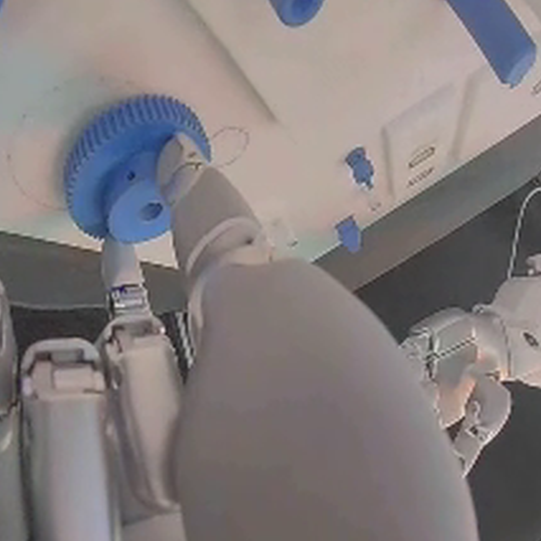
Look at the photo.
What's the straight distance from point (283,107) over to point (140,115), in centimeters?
Straight line: 6.6 centimeters.
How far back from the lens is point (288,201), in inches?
Its depth is about 9.3 inches.
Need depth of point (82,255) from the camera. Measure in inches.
Estimated at 6.9 inches.
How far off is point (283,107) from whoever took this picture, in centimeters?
It's 14.8 centimeters away.
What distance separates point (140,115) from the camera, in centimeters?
I'd say 10.8 centimeters.
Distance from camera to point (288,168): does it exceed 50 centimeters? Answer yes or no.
No
